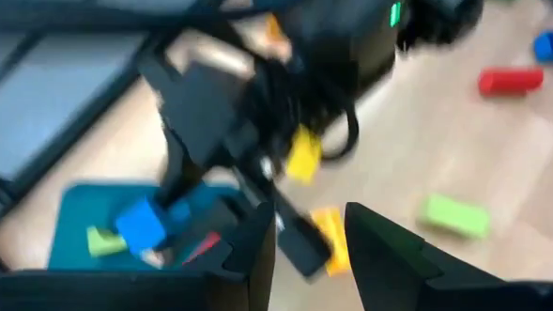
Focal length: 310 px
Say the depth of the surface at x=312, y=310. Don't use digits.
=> Thirteen inches
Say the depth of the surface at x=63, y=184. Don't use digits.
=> Fifteen inches
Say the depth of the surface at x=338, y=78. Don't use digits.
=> Seven inches
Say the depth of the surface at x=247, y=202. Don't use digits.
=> Eight inches
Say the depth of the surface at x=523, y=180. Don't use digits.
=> Fourteen inches
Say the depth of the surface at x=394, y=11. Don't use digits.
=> Five inches
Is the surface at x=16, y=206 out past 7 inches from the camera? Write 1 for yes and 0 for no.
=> 1
